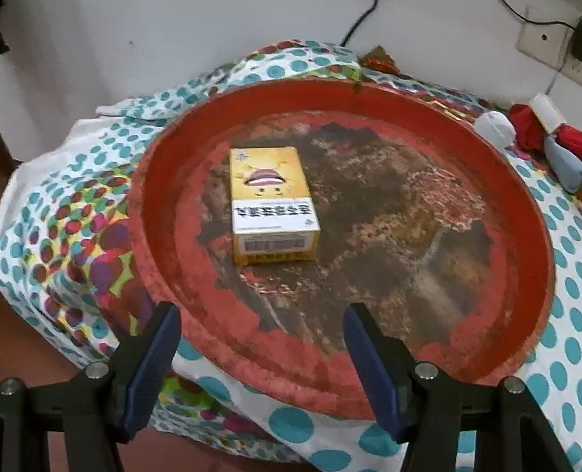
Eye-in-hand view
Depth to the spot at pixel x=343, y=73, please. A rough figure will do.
0.39 metres

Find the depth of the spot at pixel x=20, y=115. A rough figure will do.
0.78 metres

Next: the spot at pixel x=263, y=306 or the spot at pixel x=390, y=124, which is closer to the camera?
the spot at pixel x=263, y=306

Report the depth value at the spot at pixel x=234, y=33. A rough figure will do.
0.49 metres

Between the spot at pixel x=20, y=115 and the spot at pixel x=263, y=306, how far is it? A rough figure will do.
1.21 metres

